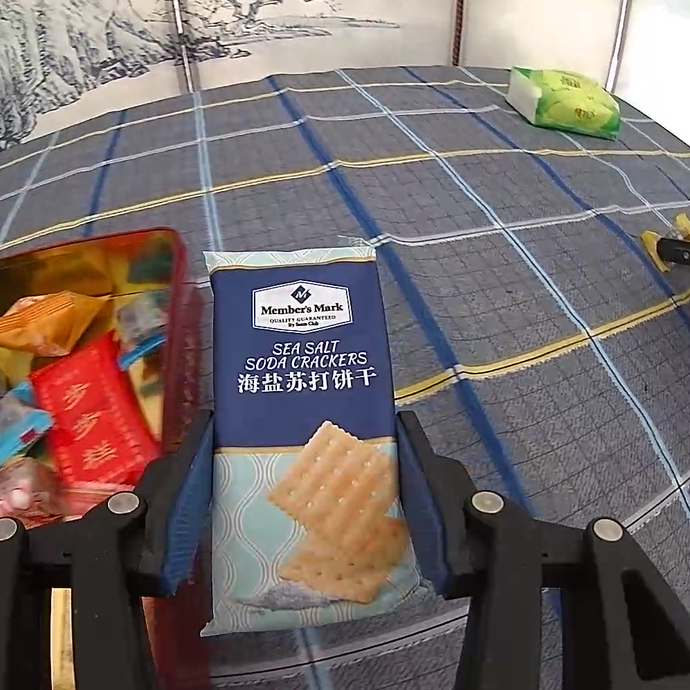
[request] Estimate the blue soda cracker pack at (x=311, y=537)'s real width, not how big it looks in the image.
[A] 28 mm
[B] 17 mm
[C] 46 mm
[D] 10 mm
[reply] C
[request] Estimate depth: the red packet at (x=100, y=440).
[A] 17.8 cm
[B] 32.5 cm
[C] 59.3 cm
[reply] A
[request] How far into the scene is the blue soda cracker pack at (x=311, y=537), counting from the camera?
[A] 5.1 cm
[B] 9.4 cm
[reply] B
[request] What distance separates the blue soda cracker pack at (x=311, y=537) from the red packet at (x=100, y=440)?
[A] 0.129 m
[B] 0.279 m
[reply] A
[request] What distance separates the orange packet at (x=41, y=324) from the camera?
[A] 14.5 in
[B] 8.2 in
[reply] B
